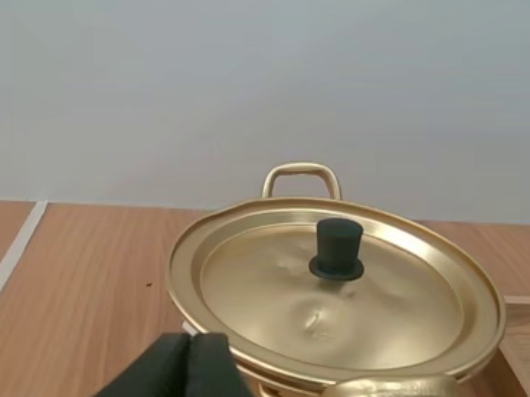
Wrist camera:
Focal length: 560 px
**Question:** Is a finger opening of 0.8 cm wide enough for the black knob at column 337, row 262?
**Answer:** no

**Question:** Considering the location of the black knob at column 337, row 262, what displacement along the camera's left/right, up/down and forward/back would the lid at column 331, row 291 need to reach it?
**Answer:** right by 0.4 cm; up by 1.3 cm; forward by 0.6 cm

